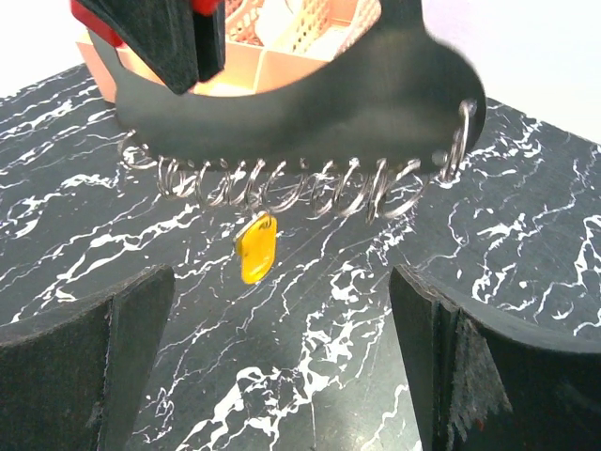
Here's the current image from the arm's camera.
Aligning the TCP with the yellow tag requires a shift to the left.
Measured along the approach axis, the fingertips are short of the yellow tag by three centimetres.
